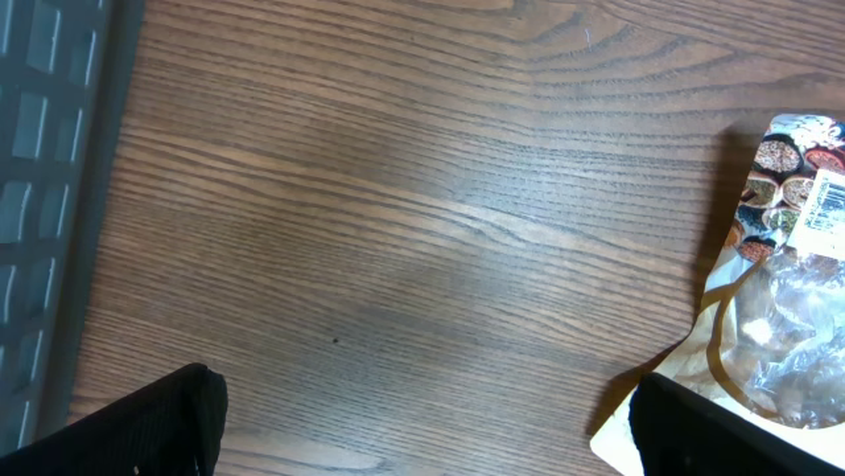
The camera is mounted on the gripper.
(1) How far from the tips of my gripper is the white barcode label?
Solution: 22.1 centimeters.
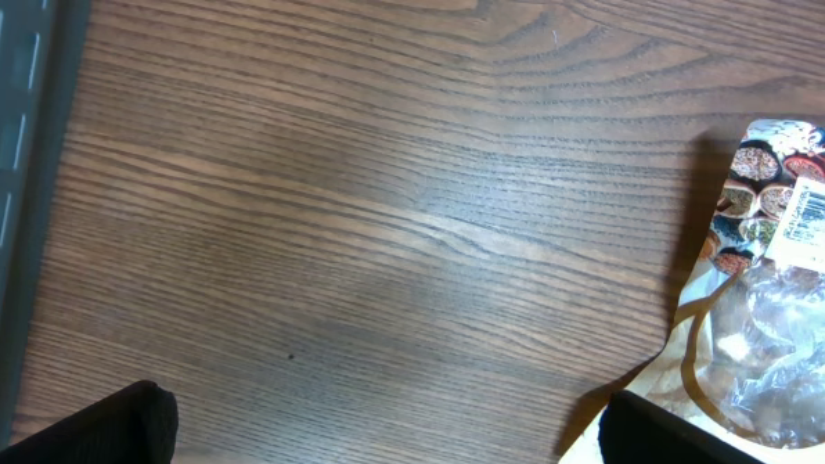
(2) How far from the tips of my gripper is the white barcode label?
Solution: 22.1 centimeters.
